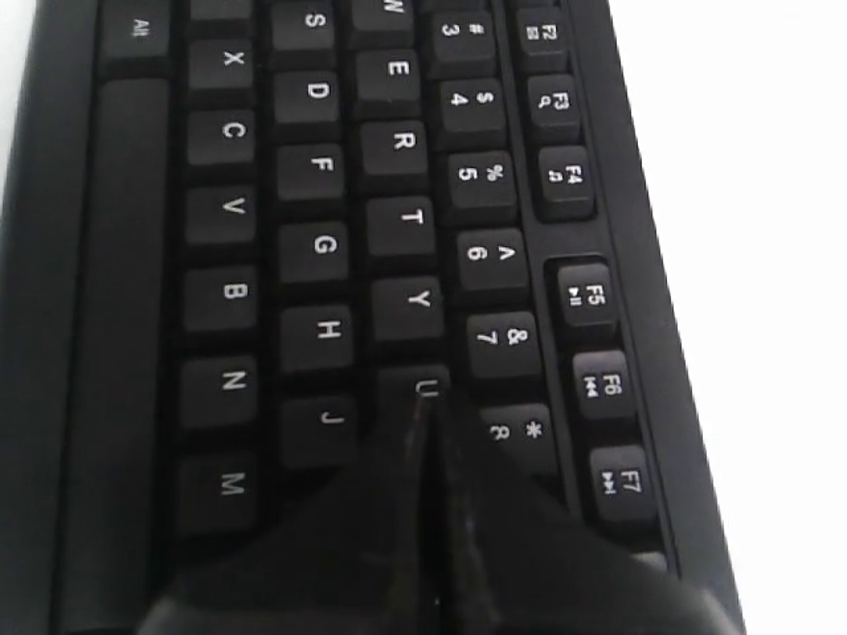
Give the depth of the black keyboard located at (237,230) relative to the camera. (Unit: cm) Around 14.0 centimeters.
